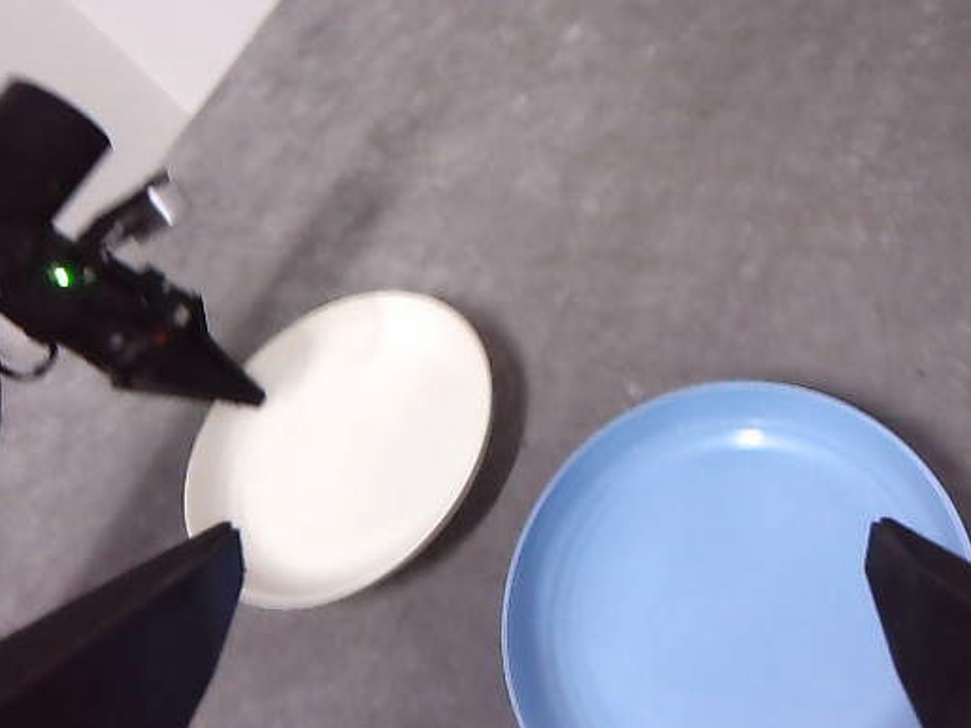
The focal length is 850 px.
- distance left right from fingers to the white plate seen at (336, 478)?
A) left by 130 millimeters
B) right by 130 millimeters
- A)
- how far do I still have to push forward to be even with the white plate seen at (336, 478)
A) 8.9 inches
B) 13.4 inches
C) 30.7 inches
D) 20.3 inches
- B)
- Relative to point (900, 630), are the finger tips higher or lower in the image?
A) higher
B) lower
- A)
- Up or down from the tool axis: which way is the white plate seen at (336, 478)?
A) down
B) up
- A)
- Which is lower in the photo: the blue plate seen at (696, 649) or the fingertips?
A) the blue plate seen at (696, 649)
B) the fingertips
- A)
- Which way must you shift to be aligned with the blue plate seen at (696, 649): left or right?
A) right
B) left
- A)
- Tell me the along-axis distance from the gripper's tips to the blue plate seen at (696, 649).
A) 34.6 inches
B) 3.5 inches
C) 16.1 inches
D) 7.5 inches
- D)
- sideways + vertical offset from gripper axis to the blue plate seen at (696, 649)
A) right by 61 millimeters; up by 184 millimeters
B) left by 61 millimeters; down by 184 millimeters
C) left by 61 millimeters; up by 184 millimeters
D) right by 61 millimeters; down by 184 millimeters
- D)
